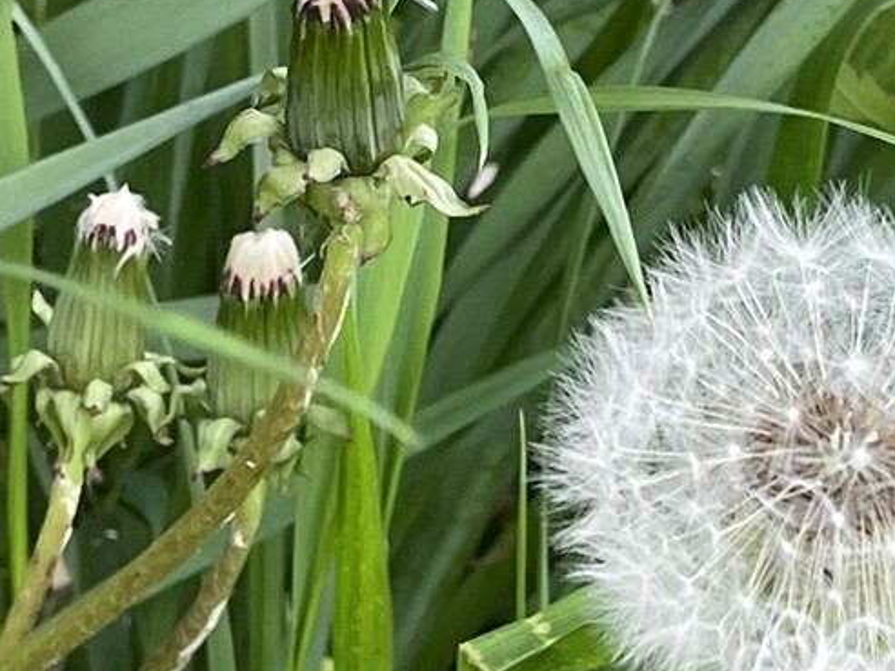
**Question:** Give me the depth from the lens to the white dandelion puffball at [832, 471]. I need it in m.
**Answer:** 0.223 metres

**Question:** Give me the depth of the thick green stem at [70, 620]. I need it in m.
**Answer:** 0.238 metres

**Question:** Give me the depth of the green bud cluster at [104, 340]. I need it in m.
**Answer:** 0.235 metres

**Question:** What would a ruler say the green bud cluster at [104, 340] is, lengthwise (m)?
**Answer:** 0.024 metres

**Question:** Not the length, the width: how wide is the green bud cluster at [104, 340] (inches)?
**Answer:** 0.4 inches

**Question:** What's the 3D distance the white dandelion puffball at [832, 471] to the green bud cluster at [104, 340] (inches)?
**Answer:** 2.4 inches

